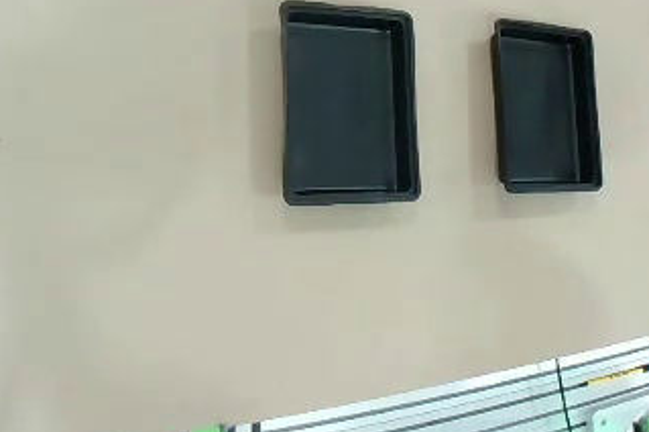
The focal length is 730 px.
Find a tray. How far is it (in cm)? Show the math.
Location: (346, 58)
Edge pixels: (286, 104), (414, 102)
Apparent size = √((414 − 286)² + (104 − 102)²) = 128 px
Real size ≈ 12.8 cm
Depth = focal length × real size ÷ apparent size = 730 × 12.8 ÷ 128 = 73.0 cm
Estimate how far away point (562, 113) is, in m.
0.843
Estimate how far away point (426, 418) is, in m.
0.906
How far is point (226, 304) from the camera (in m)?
0.652
